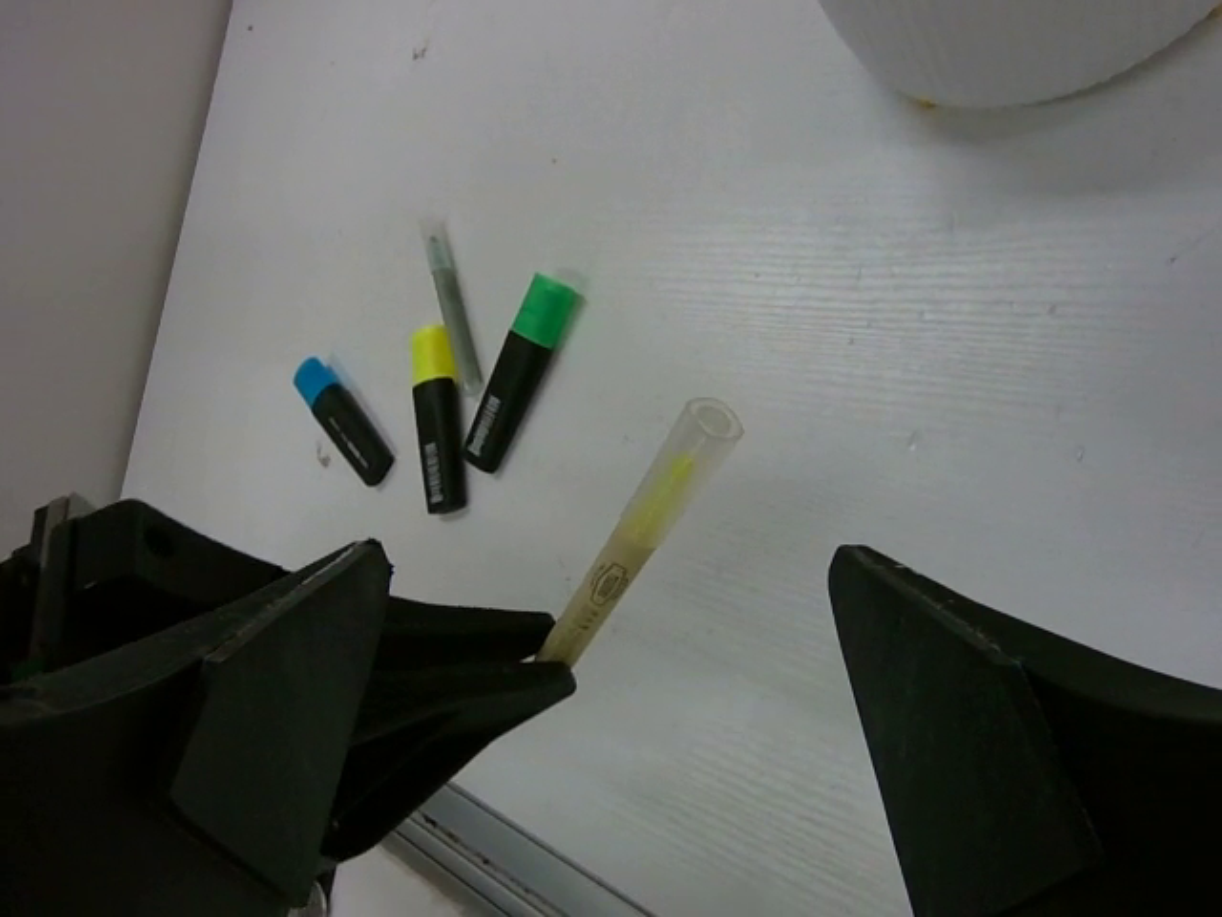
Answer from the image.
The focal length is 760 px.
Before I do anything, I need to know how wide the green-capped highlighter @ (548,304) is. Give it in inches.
1
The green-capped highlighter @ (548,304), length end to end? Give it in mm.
103
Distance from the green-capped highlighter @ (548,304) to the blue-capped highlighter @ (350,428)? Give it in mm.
162
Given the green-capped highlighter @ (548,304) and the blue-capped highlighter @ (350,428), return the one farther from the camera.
blue-capped highlighter
